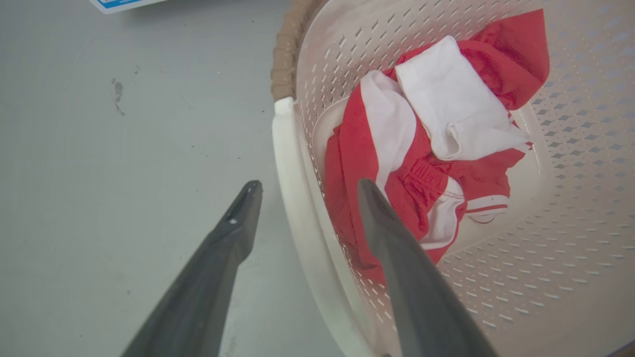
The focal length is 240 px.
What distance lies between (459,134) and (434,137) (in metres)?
0.018

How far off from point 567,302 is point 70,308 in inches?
17.53

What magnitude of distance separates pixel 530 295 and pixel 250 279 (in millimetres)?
239

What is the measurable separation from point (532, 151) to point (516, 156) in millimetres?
60

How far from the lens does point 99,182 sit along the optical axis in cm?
25.7

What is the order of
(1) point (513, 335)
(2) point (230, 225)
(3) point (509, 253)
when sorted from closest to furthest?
(2) point (230, 225) → (1) point (513, 335) → (3) point (509, 253)

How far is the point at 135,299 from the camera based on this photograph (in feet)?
0.790

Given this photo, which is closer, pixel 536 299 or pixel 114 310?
pixel 536 299

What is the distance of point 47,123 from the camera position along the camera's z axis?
0.873 feet

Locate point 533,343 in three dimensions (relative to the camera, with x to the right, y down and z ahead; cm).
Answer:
(13.3, 10.6, 14.1)

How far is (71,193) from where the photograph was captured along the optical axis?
0.257m

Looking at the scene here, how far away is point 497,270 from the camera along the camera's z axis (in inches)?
8.25

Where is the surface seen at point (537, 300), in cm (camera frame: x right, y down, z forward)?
(16.0, 9.4, 16.9)

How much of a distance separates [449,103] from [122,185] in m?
0.328

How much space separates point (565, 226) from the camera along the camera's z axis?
222 mm

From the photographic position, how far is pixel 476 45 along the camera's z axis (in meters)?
0.202

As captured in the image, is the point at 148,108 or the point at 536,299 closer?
the point at 536,299

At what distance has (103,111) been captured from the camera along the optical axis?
0.869 ft

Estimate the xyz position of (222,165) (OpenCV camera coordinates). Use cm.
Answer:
(-10.0, -0.7, 25.7)

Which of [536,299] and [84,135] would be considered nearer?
[536,299]

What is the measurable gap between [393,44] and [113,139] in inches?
11.77

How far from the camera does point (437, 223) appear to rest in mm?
209

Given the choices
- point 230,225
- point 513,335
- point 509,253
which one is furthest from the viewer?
point 509,253
